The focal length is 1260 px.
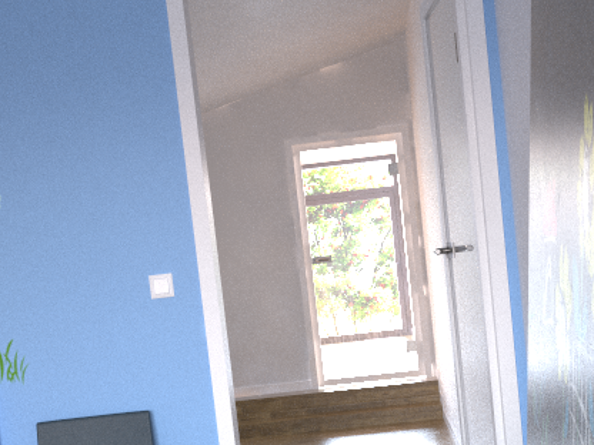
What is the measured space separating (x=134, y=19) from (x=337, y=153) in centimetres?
659

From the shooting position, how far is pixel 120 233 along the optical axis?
4.34 metres

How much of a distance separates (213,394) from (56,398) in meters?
0.55

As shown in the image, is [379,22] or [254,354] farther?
[254,354]

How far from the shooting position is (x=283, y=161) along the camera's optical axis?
10.9m

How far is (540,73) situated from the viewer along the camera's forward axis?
283 centimetres

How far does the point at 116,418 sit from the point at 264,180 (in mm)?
6669

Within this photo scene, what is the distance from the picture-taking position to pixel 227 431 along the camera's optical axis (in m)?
4.29

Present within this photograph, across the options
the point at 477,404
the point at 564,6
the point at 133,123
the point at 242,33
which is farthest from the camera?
the point at 242,33

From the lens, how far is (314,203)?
35.7ft

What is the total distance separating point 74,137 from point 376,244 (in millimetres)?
6663

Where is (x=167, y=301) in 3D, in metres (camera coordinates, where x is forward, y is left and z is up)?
(4.32, 0.44, -0.27)

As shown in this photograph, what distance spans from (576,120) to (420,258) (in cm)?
845

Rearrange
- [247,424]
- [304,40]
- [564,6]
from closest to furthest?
[564,6] < [304,40] < [247,424]

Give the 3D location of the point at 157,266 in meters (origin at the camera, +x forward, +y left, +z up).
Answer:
(4.33, 0.47, -0.15)

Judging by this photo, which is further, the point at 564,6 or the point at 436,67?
the point at 436,67

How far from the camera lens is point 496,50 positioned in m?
4.29

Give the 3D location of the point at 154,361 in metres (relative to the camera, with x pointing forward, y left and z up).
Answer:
(4.32, 0.49, -0.48)

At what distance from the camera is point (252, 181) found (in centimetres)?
1086

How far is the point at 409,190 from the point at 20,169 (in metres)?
6.68

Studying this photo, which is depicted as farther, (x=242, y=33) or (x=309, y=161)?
(x=309, y=161)

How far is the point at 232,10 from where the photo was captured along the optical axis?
24.5ft

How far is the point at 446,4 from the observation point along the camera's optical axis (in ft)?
15.2
